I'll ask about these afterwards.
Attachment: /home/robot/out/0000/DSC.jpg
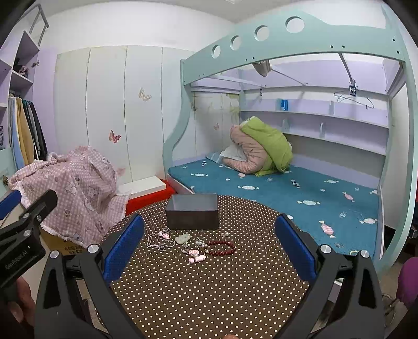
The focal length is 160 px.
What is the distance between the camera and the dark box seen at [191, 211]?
409 mm
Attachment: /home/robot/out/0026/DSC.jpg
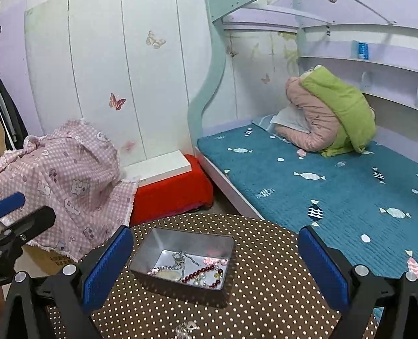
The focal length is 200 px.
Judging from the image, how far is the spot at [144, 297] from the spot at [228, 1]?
1412 mm
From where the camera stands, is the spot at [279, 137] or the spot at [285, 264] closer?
the spot at [285, 264]
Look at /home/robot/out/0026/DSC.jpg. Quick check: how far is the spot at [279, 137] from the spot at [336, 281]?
1495 mm
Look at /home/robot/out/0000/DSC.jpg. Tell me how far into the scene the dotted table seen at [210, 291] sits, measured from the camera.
242 mm
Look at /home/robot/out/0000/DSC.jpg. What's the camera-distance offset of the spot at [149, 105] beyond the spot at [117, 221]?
383 mm
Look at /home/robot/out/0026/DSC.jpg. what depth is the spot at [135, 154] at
1492 mm
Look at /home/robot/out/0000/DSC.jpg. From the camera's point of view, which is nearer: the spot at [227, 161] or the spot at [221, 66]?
the spot at [221, 66]
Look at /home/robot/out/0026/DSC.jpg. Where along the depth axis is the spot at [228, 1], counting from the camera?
922 mm
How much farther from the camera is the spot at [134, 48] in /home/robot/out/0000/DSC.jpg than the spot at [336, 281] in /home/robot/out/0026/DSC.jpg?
1124 mm
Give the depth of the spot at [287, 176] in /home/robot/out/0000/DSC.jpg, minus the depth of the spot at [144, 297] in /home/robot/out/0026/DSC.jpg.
1159 mm
